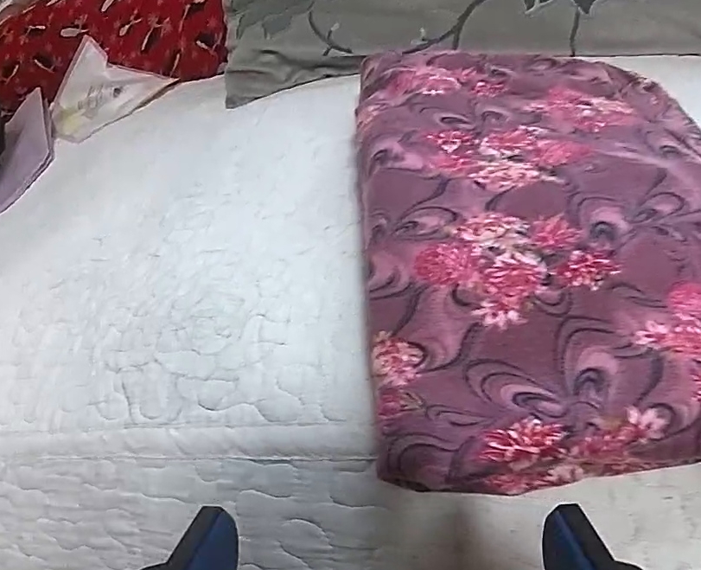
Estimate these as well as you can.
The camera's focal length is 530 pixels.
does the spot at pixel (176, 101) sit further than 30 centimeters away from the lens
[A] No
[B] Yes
[B] Yes
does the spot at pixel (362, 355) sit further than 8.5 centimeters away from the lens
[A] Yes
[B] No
[A] Yes
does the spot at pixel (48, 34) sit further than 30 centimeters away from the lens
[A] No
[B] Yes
[B] Yes
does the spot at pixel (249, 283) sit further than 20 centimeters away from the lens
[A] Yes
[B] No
[A] Yes
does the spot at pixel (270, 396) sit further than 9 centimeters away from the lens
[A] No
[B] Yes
[B] Yes
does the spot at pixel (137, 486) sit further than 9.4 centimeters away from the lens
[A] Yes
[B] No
[A] Yes
